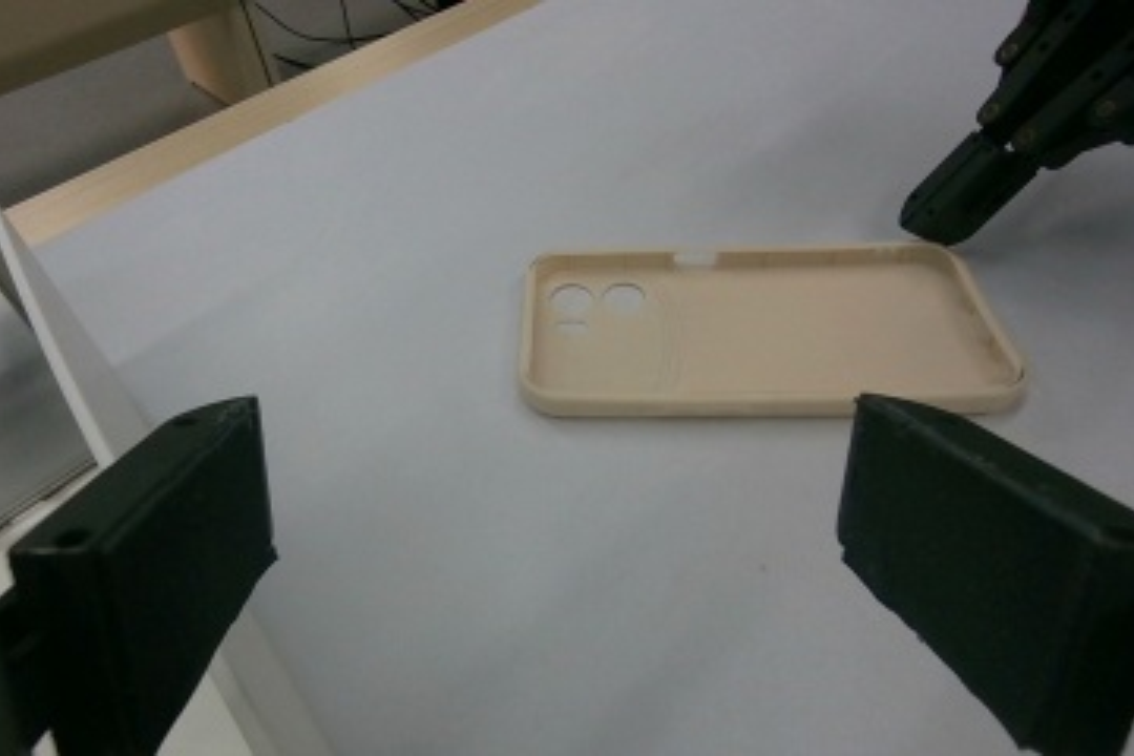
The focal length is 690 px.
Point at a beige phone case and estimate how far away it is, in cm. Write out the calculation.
Pixel: (748, 332)
Endpoints: (523, 336), (995, 326)
Span in pixels = √((995 - 523)² + (336 - 326)²) = 472 px
Physical span ≈ 17.3 cm
Distance from the camera = focal length × physical span / span in pixels = 690 × 17.3 / 472 = 25.3 cm
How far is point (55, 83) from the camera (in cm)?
216.7
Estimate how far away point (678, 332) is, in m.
0.27
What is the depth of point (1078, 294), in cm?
26.1
